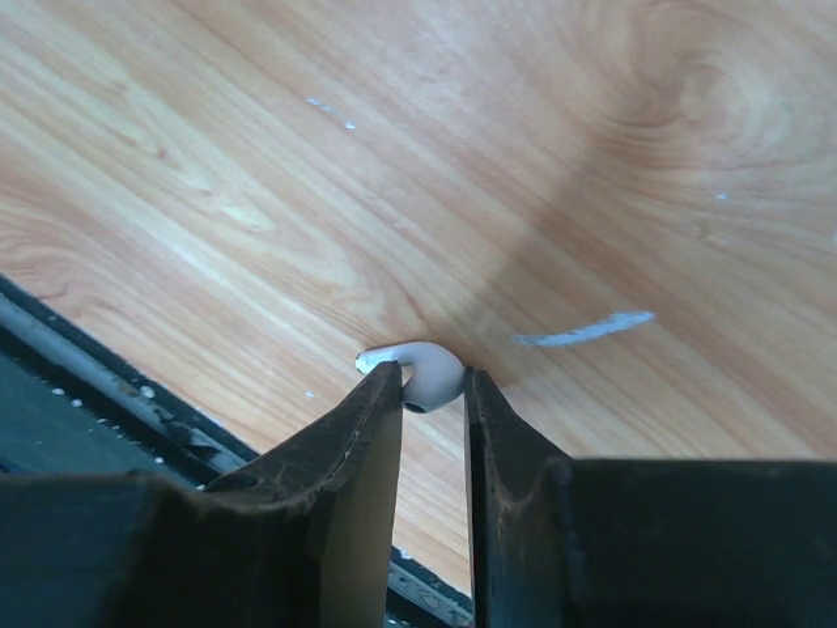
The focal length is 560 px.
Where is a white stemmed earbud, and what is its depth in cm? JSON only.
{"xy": [434, 385], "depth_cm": 14.9}
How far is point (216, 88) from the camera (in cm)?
13.4
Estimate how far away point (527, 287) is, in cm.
13.5
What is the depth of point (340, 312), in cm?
15.4
